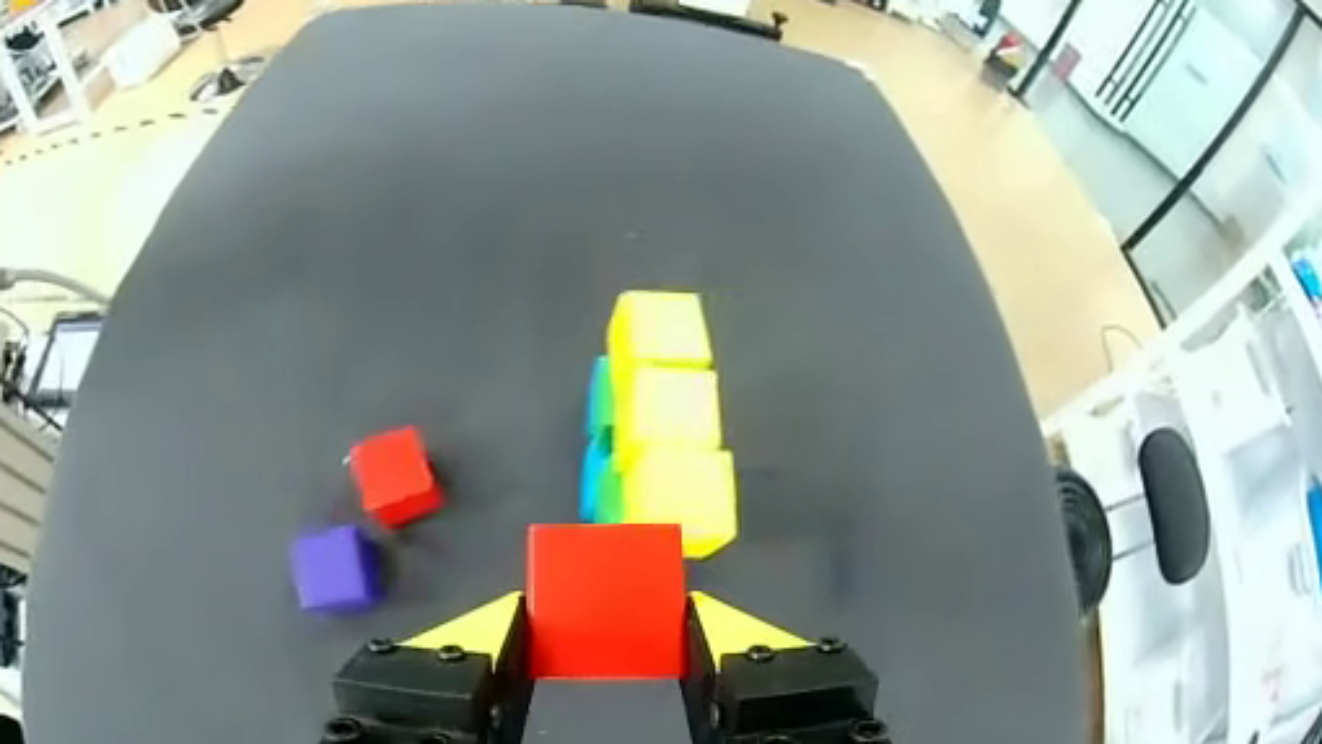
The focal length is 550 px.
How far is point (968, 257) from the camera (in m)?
0.401
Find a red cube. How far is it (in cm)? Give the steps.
Location: (605, 600)
Opposite edges: (524, 602), (685, 602)
Apparent size = 685 - 524 = 161 px
Real size ≈ 3.1 cm
Distance = focal length * real size / apparent size = 550 * 3.1 / 161 = 10.6 cm
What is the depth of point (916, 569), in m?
0.264
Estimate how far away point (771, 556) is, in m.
0.256
